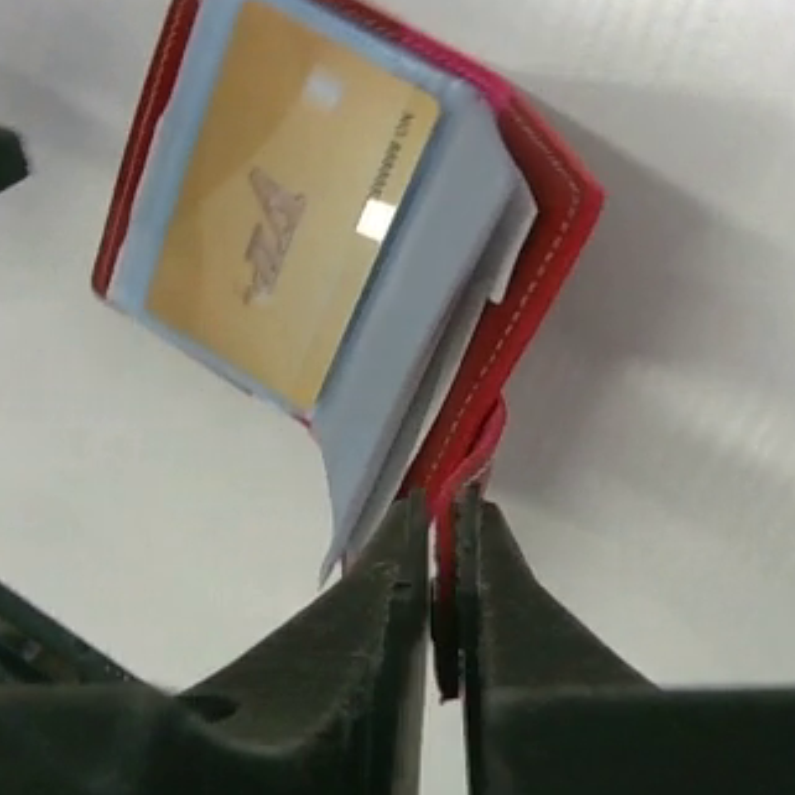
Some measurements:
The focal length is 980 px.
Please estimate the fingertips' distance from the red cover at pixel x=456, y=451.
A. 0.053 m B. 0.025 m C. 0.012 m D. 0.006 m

A

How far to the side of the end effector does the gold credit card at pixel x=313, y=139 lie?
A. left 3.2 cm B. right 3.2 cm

A

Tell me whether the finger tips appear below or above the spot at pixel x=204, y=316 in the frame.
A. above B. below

B

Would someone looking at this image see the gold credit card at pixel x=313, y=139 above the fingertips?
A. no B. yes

B

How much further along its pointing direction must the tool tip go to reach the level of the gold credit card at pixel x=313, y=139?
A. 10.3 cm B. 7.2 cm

A

